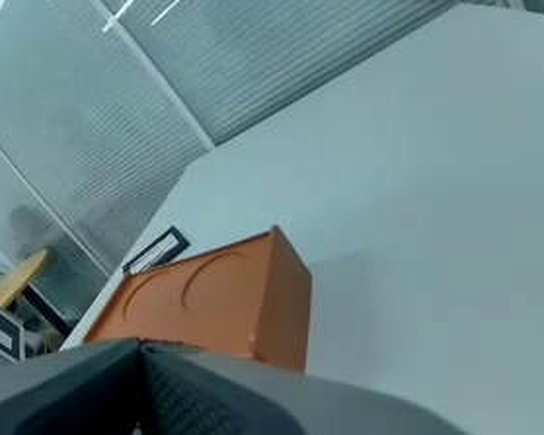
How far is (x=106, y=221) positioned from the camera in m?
1.391

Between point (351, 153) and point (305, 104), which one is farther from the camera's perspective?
point (305, 104)

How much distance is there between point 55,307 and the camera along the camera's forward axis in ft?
6.981

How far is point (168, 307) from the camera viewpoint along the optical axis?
306 mm

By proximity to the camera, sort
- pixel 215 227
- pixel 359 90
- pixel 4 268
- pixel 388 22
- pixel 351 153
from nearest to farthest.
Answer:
pixel 351 153
pixel 215 227
pixel 359 90
pixel 388 22
pixel 4 268

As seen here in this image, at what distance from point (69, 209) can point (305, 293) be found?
61.39 inches

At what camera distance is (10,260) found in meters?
1.805

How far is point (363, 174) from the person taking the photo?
1.451 ft

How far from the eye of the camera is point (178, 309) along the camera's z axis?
0.296m

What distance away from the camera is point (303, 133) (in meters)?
0.682

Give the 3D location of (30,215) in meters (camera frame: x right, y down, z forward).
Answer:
(-1.512, 0.015, 1.437)

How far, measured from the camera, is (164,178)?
119.0 centimetres

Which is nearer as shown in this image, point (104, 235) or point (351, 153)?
point (351, 153)

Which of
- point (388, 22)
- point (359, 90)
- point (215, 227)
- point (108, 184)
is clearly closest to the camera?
point (215, 227)

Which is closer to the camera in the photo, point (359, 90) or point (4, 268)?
point (359, 90)

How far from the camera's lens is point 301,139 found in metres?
0.663

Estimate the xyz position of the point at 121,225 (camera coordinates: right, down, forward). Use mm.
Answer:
(-764, 52, 1392)

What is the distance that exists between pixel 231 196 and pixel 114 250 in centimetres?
122.4

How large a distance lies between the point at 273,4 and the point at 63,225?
1585 millimetres

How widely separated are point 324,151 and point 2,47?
56.24 inches

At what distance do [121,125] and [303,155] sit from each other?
2.733ft

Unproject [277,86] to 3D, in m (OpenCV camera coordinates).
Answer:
(0.039, -0.417, 0.942)
